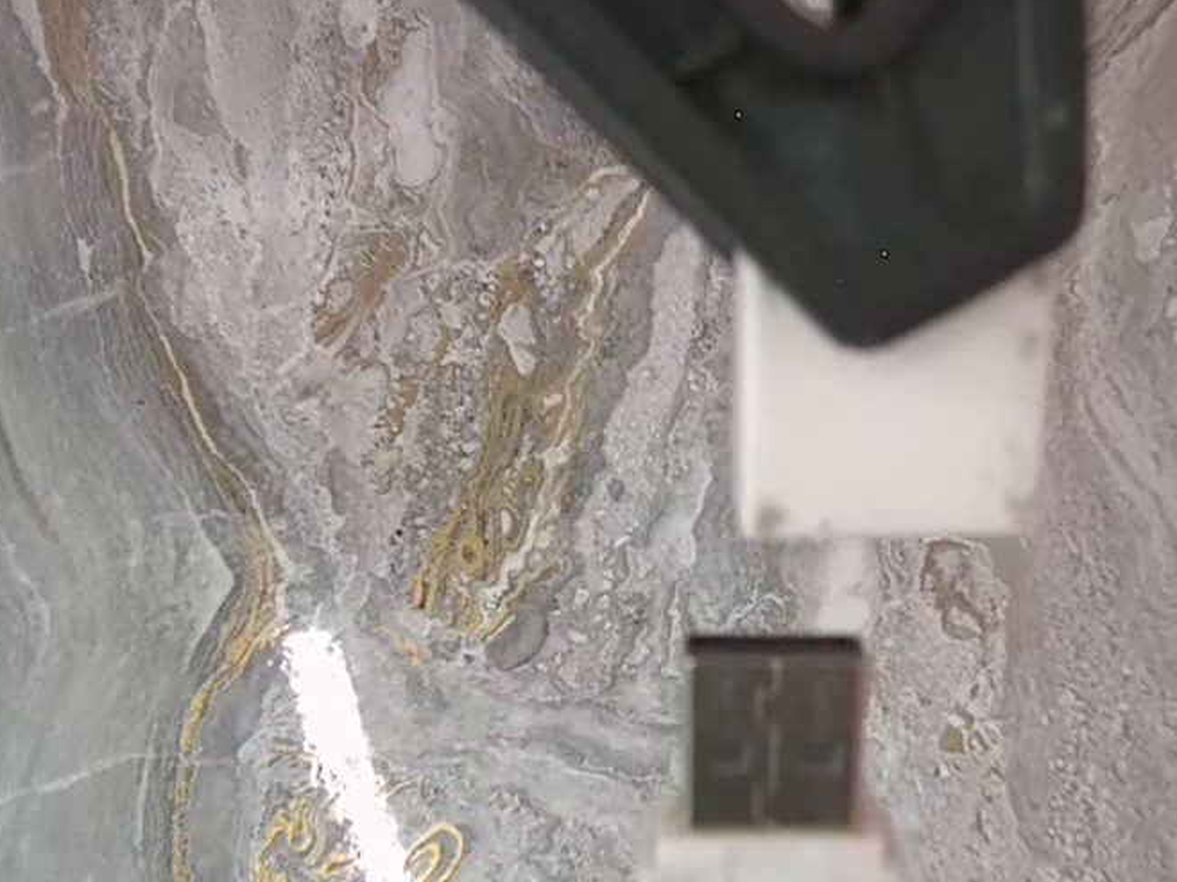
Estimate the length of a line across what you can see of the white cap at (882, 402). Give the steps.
Real size ≈ 1.8 cm
Edges: (733, 402), (1047, 402)
Size in the image = 1047 − 733 = 314 px
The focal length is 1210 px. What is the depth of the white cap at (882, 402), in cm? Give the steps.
Distance from the camera = focal length × real size / size in the image = 1210 × 1.8 / 314 = 6.9 cm
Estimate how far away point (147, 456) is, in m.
0.285
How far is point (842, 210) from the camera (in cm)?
6.2
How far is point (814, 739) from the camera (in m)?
0.081
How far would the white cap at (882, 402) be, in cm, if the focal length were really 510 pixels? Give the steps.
Distance from the camera = focal length × real size / size in the image = 510 × 1.8 / 314 = 2.9 cm
